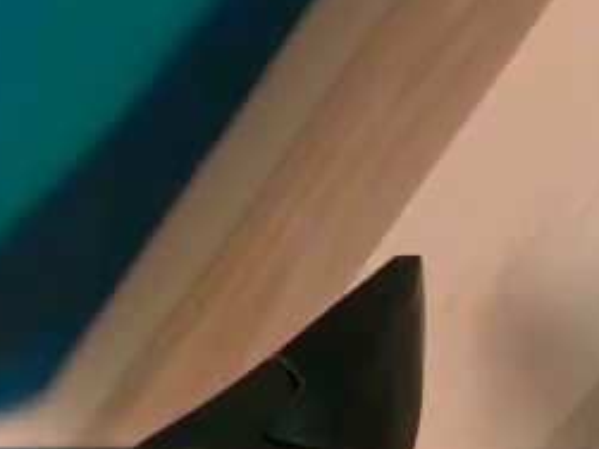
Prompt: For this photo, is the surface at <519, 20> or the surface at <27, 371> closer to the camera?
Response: It's the surface at <519, 20>.

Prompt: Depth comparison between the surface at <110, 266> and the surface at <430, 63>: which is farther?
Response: The surface at <110, 266> is the more distant one.

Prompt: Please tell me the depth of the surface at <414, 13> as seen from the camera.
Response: 14.4 centimetres, roughly.

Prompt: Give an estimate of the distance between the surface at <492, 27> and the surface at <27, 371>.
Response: Around 12.3 centimetres, point to point.

